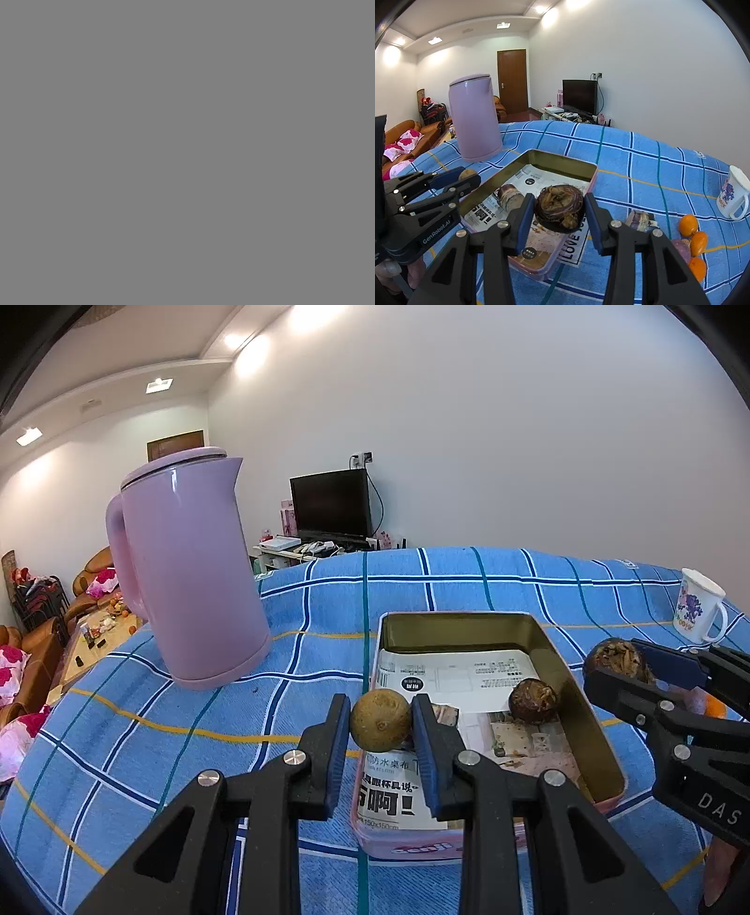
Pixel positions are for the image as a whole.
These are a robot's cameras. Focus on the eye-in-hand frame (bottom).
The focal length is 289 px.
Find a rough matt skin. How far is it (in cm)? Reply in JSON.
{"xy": [379, 720], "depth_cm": 11.0}
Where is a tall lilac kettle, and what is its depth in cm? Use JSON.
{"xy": [188, 572], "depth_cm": 21.3}
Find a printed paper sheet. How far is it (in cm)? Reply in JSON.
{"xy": [449, 680], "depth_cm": 25.0}
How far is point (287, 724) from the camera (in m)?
0.205
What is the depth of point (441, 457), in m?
1.331
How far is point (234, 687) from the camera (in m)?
0.255
